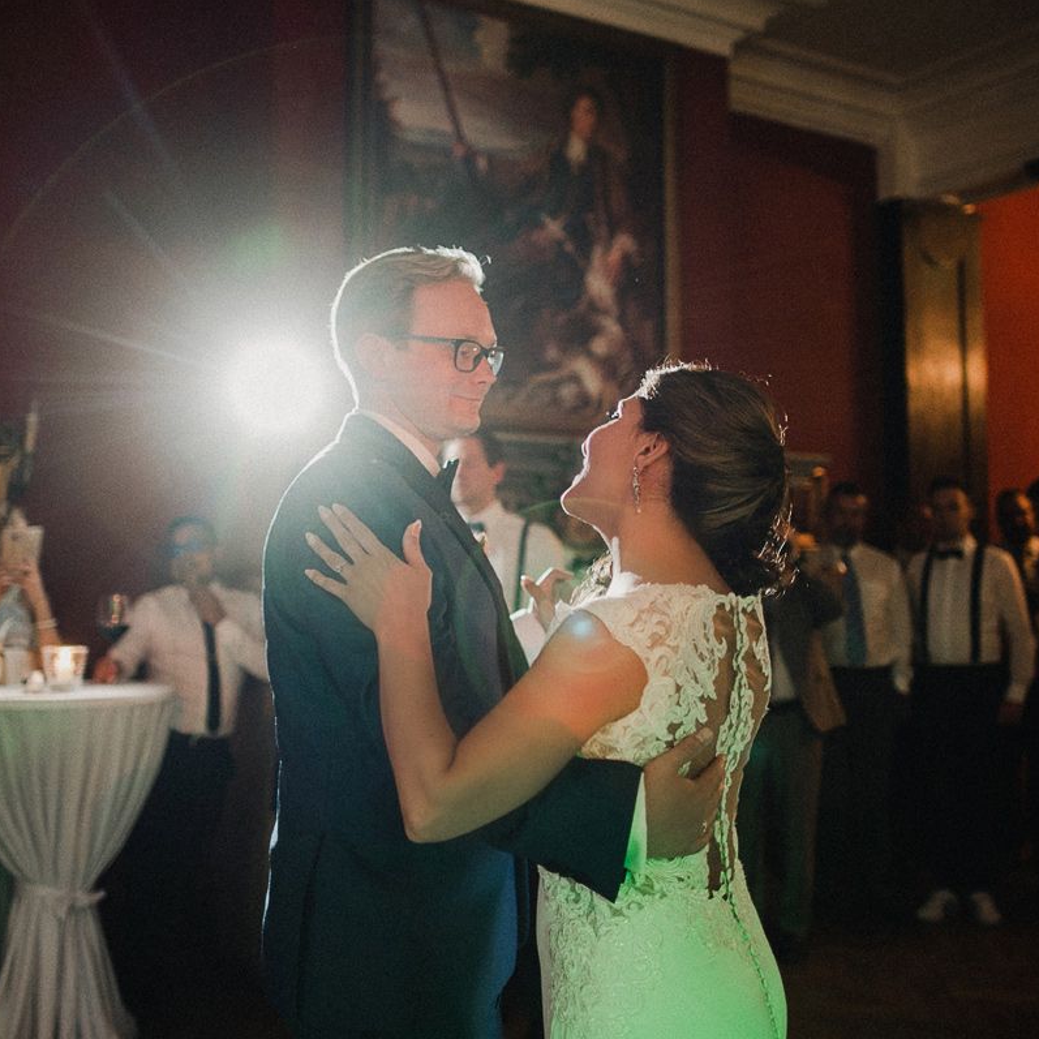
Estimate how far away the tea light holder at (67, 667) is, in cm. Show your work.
Endpoints: (41, 654), (88, 654)
True span ≈ 13.8 cm
Span in pixels = 88 − 41 = 47 px
Focal length ≈ 1270 px
Depth = focal length × true span / span in pixels = 1270 × 13.8 / 47 = 372.9 cm
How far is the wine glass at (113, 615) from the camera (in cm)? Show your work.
Endpoints: (116, 593), (110, 643)
True span ≈ 15.7 cm
Span in pixels = √((116 − 110)² + (643 − 593)²) = 50 px
Depth = focal length × true span / span in pixels = 1270 × 15.7 / 50 = 398.8 cm
